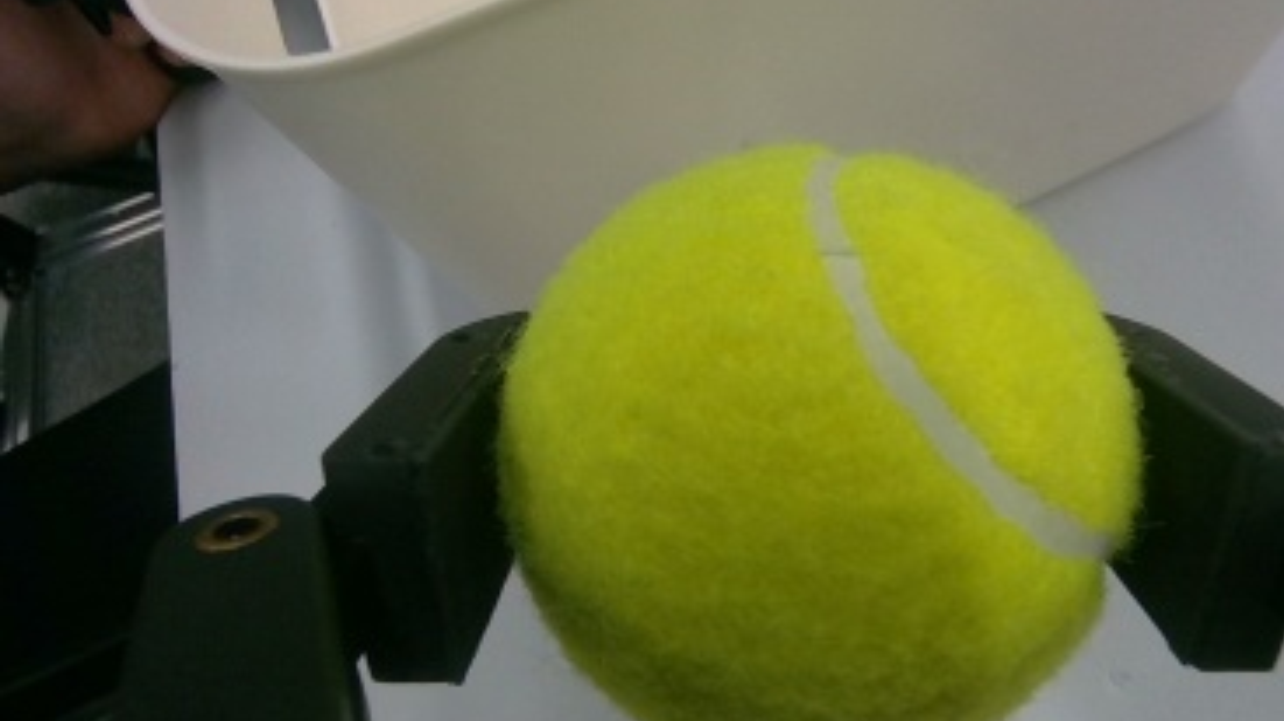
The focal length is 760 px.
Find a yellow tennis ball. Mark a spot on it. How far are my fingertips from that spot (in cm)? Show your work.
Where the fingertips would meet: at (800, 436), depth ≈ 11.2 cm
Yellow tennis ball: at (820, 425), depth ≈ 6.5 cm
Forward = object depth − fingertip depth = 6.5 − 11.2 = -4.7 cm
Right of the fingertips ≈ -0.2 cm
Down from the fingertips ≈ -0.4 cm
Straight-line distance = √(forward² + right² + down²) = √((-4.7)² + (-0.2)² + (-0.4)²) = 4.7 cm
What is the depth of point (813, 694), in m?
0.07
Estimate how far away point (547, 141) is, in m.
0.13
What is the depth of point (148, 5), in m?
0.11
